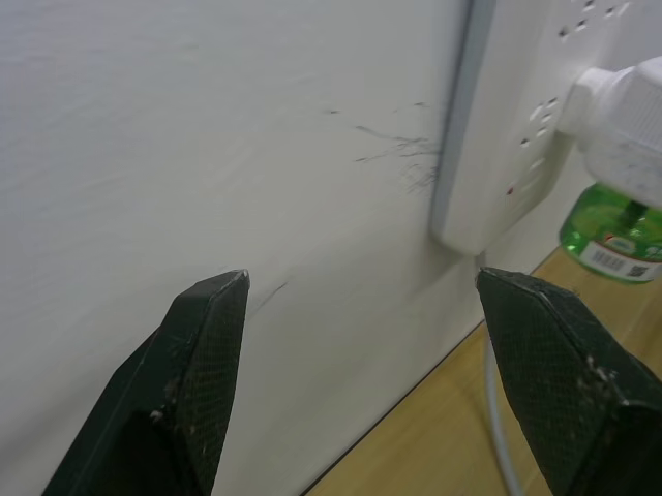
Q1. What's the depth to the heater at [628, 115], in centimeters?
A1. Approx. 15.4 centimeters

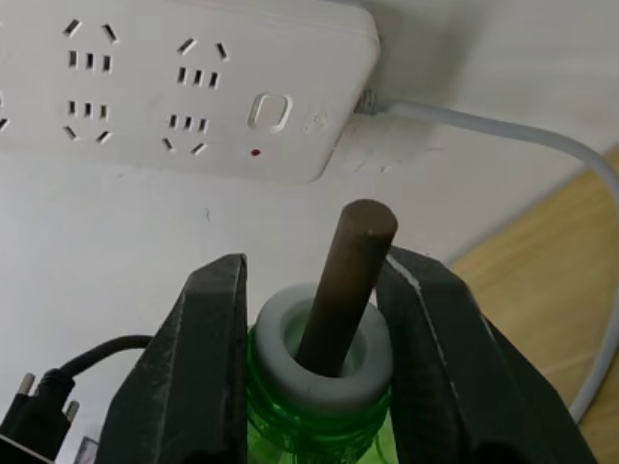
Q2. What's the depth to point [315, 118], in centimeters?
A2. Approx. 25.6 centimeters

